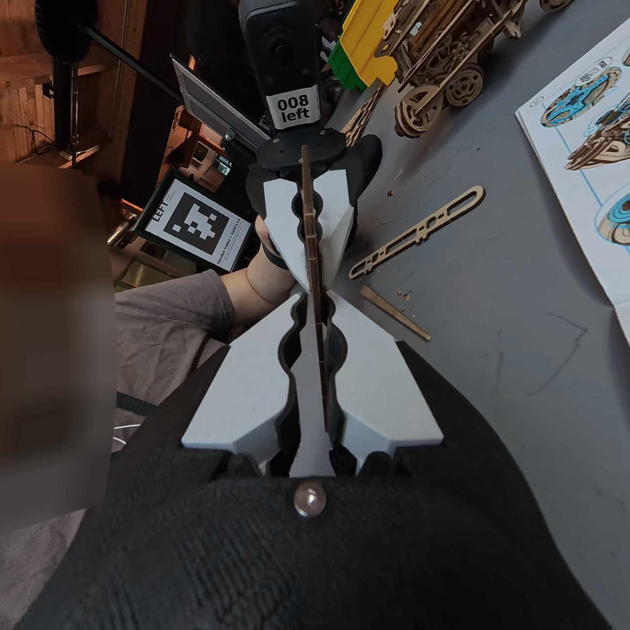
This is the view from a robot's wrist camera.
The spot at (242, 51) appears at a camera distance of 801 mm.
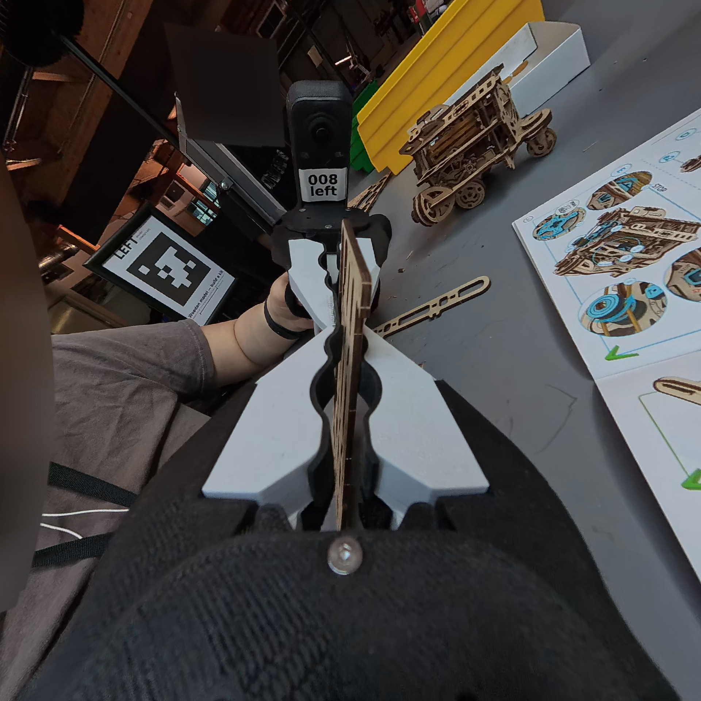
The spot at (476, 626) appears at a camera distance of 42 mm.
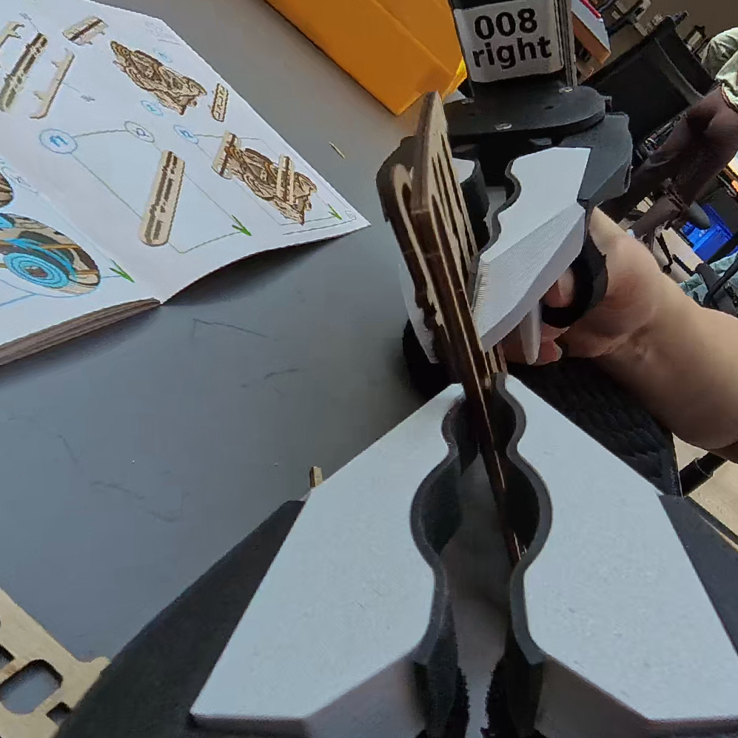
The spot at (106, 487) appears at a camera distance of 163 mm.
